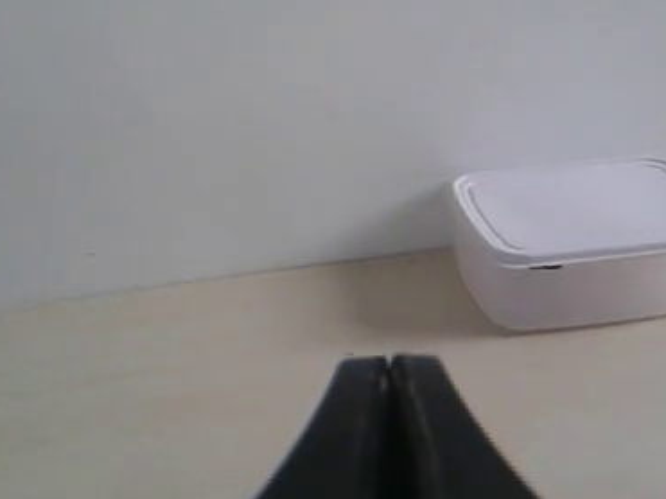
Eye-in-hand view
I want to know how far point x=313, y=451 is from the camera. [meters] 0.092
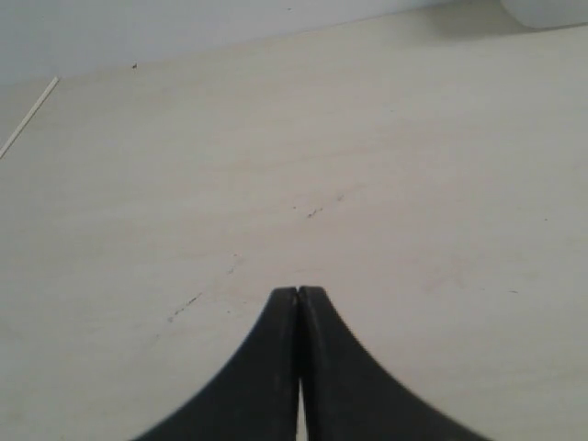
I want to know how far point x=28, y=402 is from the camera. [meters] 0.286
